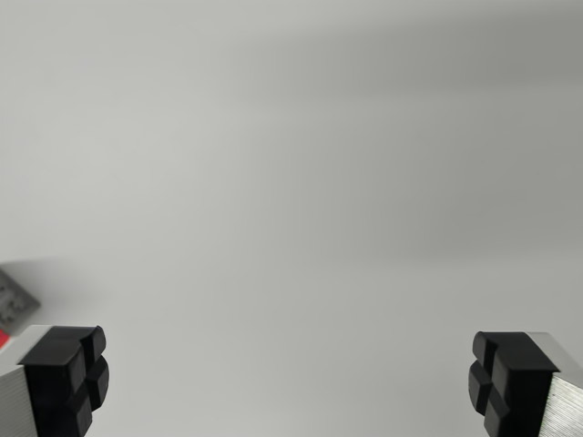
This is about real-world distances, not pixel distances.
distance between point (12, 108) and point (281, 279) ... 26.7 centimeters.
point (354, 368) vs point (12, 108) closest ... Point (12, 108).
camera depth of point (275, 279) ... 42.5 centimeters.
